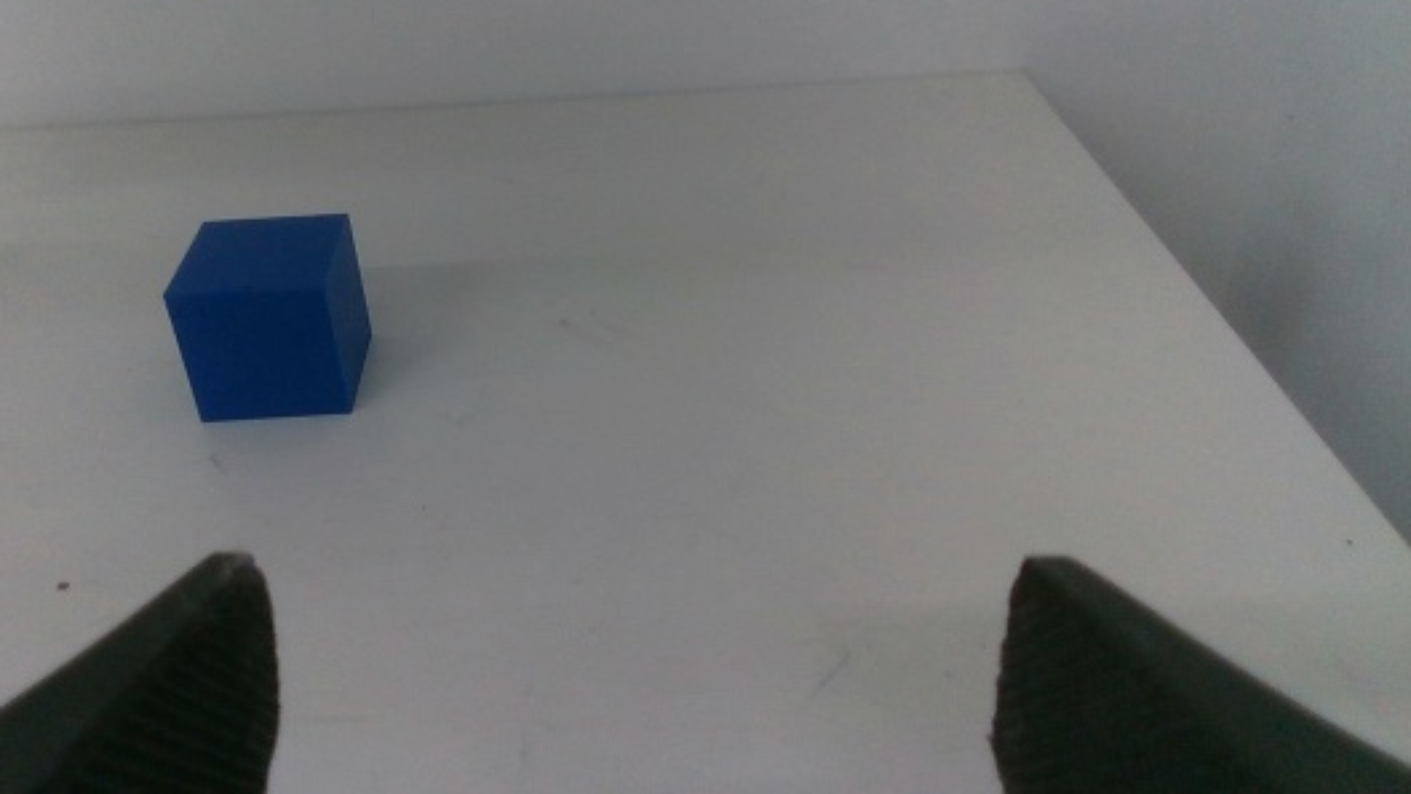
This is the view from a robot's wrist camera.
> left or right: which way must the blue cube @ (x=265, y=290) shift to be centred horizontally in the frame? Format: JSON
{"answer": "right"}
> Does the blue cube @ (x=265, y=290) measure under 3 centimeters across? Format: JSON
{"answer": false}
